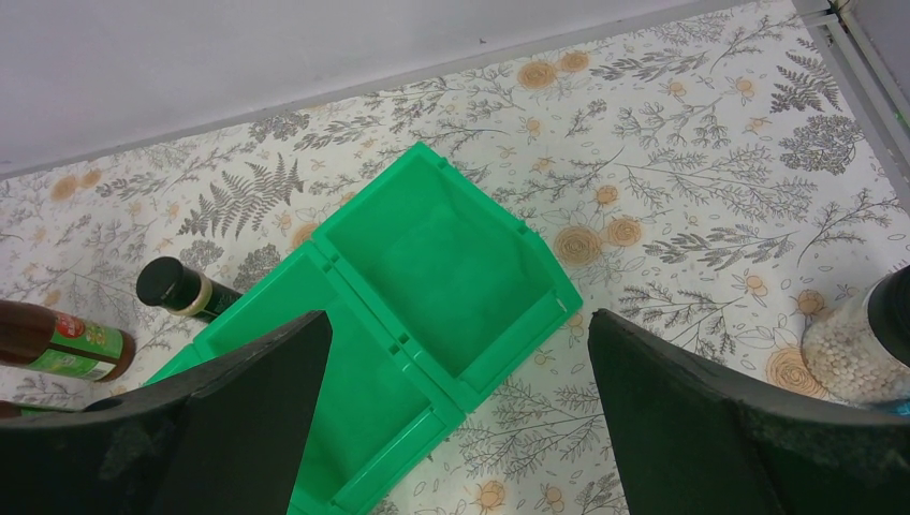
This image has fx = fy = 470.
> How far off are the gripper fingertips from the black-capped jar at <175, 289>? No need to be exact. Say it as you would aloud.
thirty centimetres
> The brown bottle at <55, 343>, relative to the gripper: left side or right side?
left
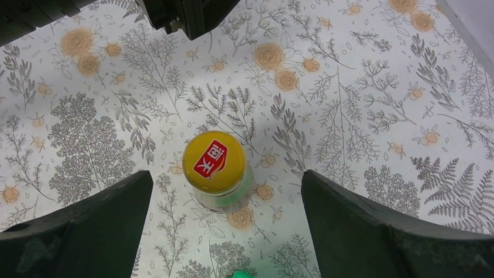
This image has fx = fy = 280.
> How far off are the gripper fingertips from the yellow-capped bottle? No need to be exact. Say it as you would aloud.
one centimetre
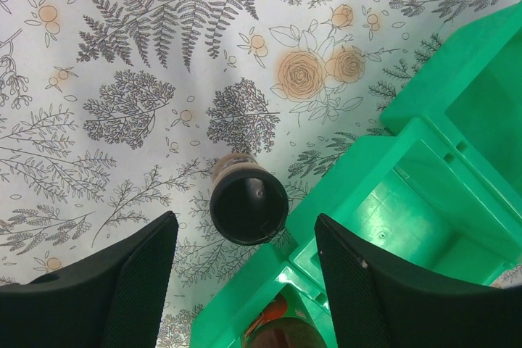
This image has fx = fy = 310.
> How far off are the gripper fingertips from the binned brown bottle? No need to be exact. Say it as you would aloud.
eight centimetres
